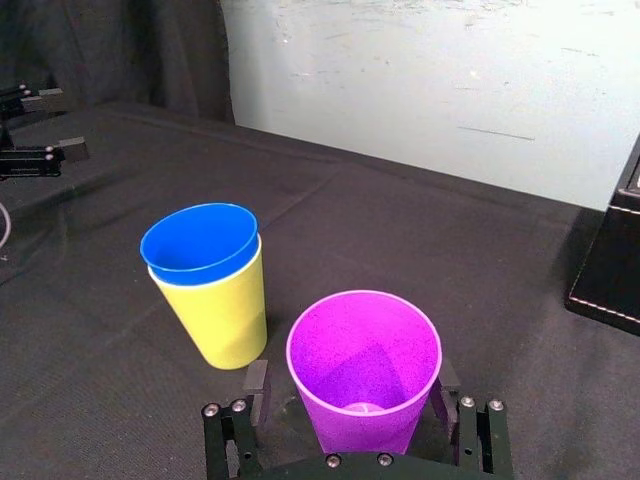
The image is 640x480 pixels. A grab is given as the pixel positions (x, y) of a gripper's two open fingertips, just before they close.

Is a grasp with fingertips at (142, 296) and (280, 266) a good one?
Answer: Yes

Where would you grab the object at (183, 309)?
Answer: [[138, 298], [280, 253]]

